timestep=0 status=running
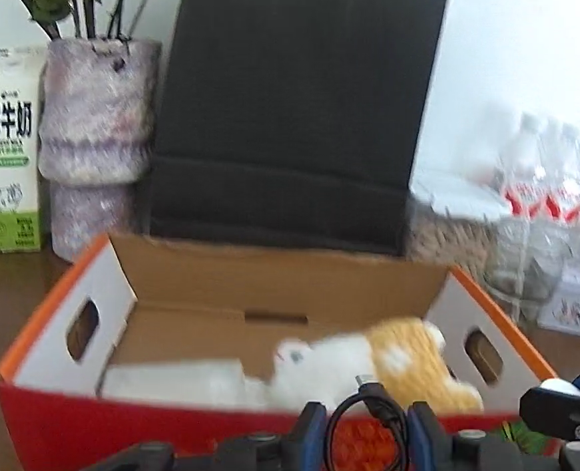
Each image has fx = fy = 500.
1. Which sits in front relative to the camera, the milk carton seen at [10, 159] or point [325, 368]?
point [325, 368]
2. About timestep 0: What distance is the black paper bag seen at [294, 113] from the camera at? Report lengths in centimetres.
46.6
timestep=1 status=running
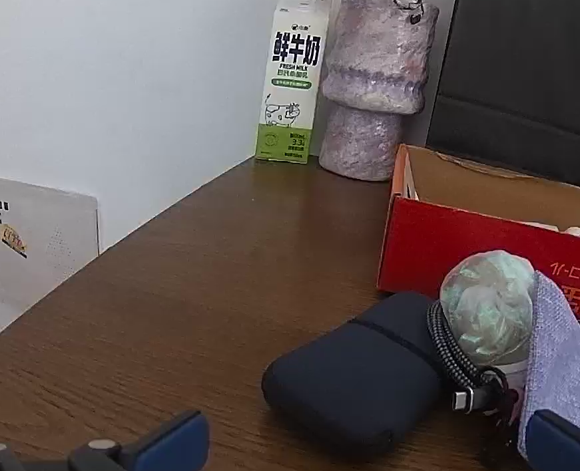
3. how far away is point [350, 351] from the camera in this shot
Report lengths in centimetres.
24.2
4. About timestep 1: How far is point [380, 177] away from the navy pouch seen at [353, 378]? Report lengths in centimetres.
43.7
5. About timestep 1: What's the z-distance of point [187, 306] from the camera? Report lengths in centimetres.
32.3
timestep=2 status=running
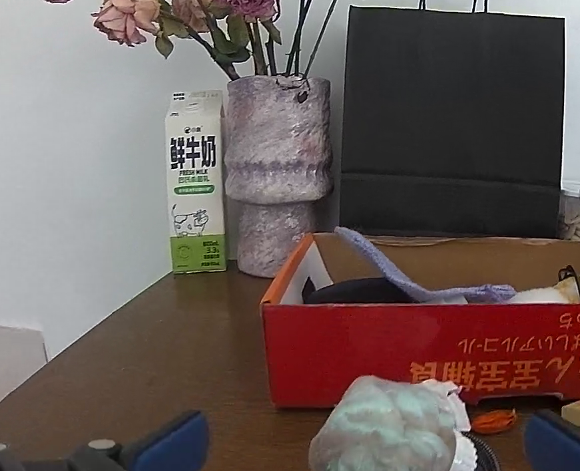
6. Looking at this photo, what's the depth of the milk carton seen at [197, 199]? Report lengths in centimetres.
62.1
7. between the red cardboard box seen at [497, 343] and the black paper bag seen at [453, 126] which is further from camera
black paper bag
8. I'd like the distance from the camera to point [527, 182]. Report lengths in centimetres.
51.2
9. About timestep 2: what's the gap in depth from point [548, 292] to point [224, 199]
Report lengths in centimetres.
29.0
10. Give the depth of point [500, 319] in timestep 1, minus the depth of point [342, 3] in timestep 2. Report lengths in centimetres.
-39.8
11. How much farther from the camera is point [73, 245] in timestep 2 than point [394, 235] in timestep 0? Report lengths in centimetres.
29.6
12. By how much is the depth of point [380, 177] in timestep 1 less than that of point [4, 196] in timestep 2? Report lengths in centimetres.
17.8
